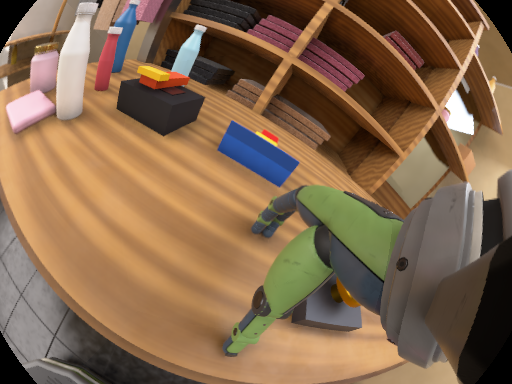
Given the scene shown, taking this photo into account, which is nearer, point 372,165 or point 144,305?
point 144,305

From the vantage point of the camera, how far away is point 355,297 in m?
0.05

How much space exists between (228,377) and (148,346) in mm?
71

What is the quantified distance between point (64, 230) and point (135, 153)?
5.80 inches

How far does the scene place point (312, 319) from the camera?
5.65 inches

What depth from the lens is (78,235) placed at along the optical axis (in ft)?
0.33

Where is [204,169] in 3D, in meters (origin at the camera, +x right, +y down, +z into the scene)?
(-0.080, -0.035, 0.262)

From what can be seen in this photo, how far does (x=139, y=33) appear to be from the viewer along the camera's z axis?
106.3 cm

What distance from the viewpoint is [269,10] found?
668 millimetres

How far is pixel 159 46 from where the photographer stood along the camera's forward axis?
1.876ft

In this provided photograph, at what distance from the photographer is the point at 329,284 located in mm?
190

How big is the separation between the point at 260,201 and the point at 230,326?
189mm

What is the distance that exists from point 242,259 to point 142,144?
0.22 metres

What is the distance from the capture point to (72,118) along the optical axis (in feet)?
0.53

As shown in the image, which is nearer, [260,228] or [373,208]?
[373,208]

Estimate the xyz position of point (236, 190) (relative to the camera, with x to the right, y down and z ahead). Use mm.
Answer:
(-30, -2, 267)

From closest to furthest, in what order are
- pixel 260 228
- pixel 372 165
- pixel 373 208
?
pixel 373 208 < pixel 260 228 < pixel 372 165

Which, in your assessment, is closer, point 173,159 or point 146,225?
point 146,225

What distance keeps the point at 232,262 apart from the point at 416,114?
3.404ft

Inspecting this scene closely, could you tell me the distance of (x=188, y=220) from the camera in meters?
0.19

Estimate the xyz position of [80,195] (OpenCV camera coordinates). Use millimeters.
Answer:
(-191, 4, 123)

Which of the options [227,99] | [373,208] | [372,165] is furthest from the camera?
[372,165]

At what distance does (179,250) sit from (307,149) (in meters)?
0.61
